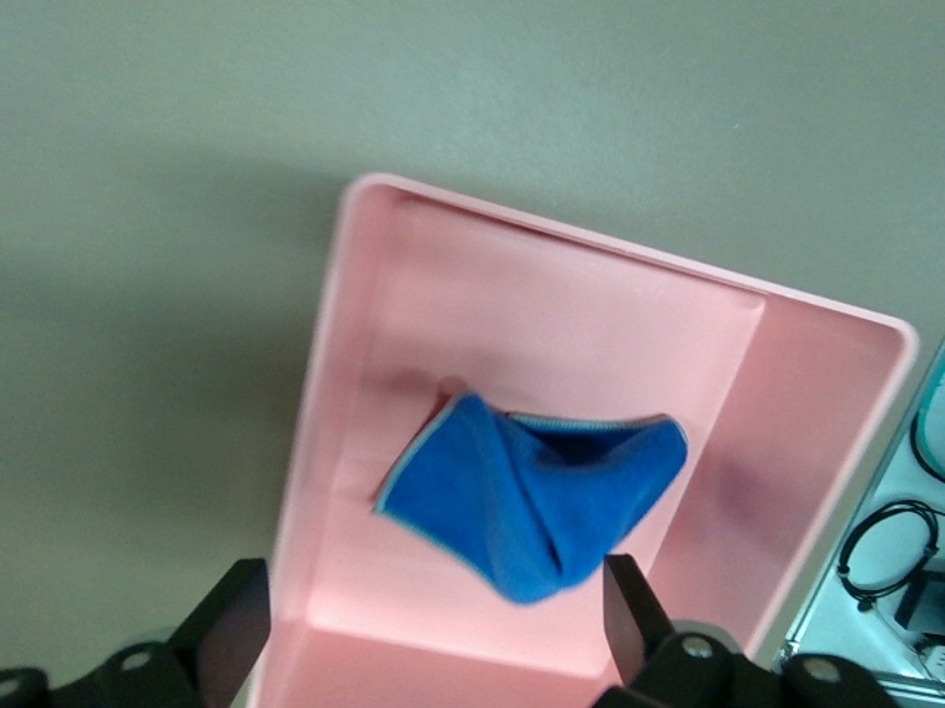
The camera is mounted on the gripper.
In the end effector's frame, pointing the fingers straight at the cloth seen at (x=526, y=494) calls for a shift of 3.7 cm to the right and 2.2 cm down.
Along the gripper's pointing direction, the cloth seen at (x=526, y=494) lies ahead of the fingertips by 11.6 cm.
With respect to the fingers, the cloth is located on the right.
